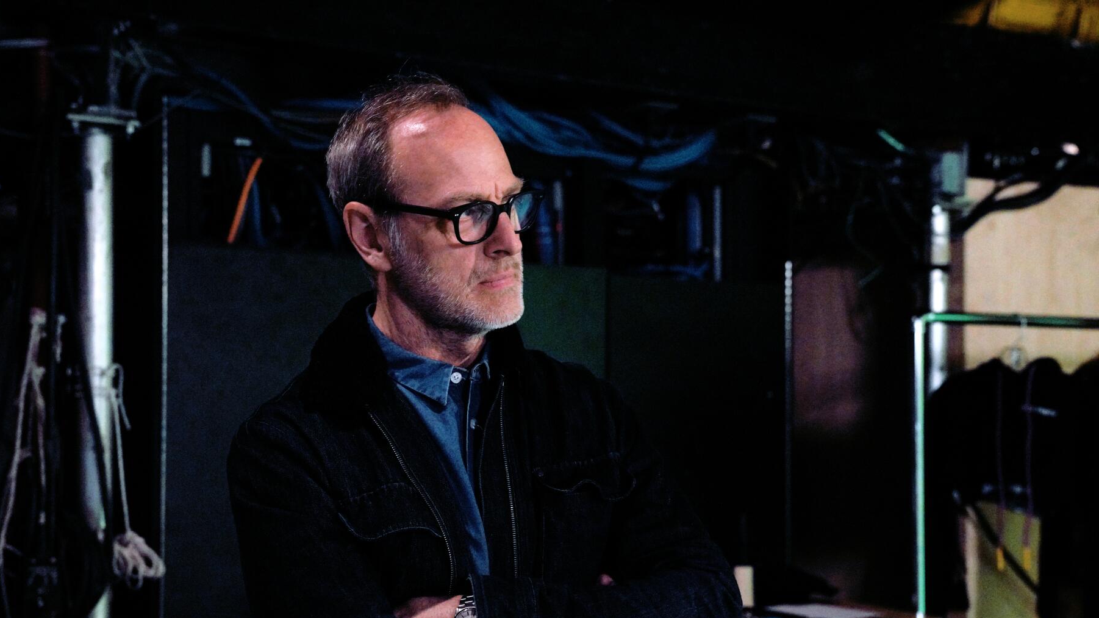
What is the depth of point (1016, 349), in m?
4.242
